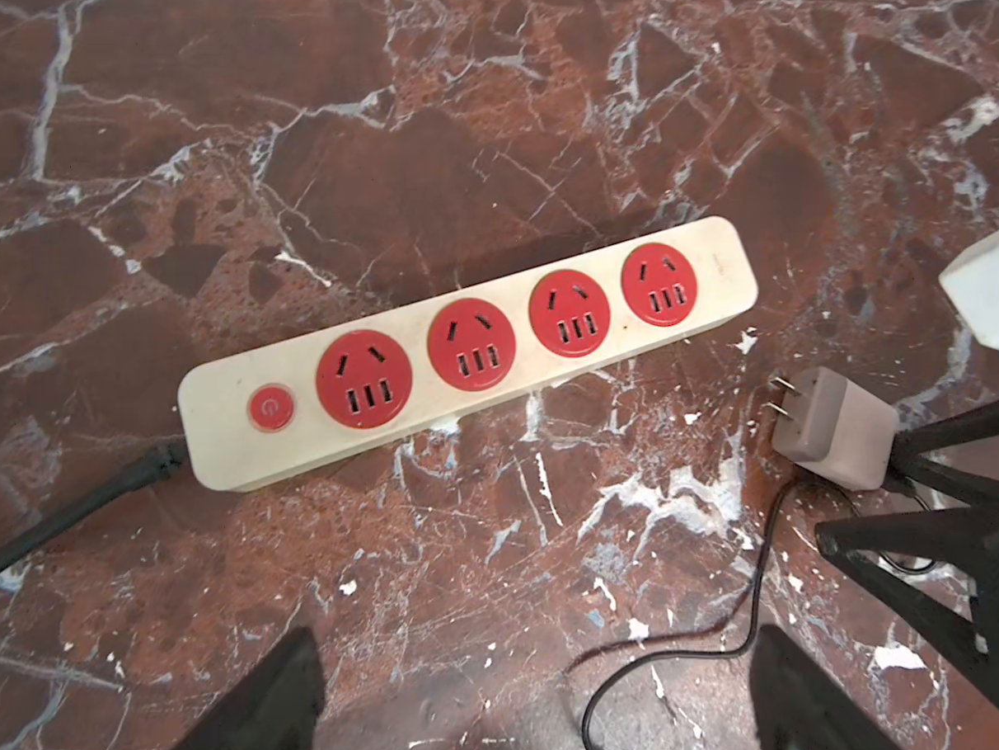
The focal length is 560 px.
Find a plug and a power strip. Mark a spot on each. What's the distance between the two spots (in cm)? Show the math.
Plug: pixel (835, 431), depth ≈ 25.7 cm
Power strip: pixel (285, 407), depth ≈ 21.1 cm
Offset across the image ≈ 23.5 cm
Depth offset = 25.7 - 21.1 = 4.6 cm
Distance = √(offset across the image² + depth offset²) = √(23.5² + 4.6²) = 23.9 cm
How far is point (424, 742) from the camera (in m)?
0.223
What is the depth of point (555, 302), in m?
0.240
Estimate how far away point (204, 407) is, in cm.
20.7
